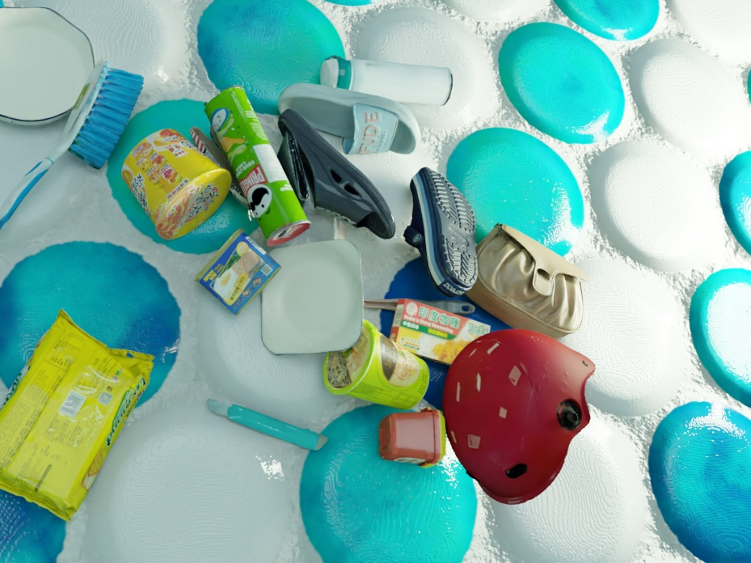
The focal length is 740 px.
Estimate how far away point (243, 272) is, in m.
1.052
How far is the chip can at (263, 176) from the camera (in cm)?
109.2
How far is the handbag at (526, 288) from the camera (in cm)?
118.5
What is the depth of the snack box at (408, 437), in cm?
105.7
